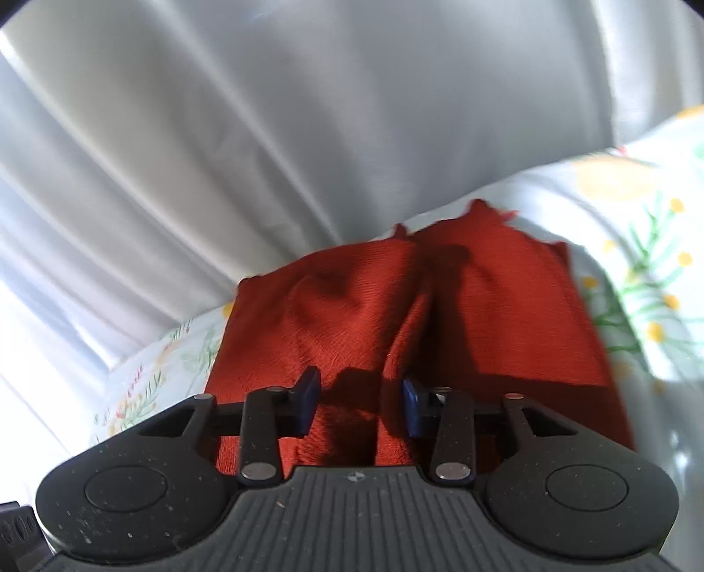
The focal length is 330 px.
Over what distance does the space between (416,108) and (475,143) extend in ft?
0.23

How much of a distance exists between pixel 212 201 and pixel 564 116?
386 millimetres

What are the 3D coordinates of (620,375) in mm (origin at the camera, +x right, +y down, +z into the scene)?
(133, 39, 123)

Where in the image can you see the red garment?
(353, 309)

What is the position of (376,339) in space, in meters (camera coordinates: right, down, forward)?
(0.009, 0.018, 0.141)

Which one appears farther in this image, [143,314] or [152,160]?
[143,314]

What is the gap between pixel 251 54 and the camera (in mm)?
218

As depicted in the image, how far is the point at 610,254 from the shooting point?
15.4 cm

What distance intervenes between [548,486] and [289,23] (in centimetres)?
31.9

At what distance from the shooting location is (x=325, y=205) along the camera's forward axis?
1.175 feet

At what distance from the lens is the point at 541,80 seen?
219mm

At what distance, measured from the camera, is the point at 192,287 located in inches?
17.76

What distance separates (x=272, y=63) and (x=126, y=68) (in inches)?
6.19

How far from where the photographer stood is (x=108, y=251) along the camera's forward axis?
1.245ft

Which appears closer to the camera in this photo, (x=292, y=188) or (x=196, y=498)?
(x=196, y=498)

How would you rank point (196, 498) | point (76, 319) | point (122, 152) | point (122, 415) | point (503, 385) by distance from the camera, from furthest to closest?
1. point (76, 319)
2. point (122, 415)
3. point (122, 152)
4. point (503, 385)
5. point (196, 498)

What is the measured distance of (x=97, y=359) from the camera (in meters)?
0.64

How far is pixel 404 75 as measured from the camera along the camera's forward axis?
0.24m
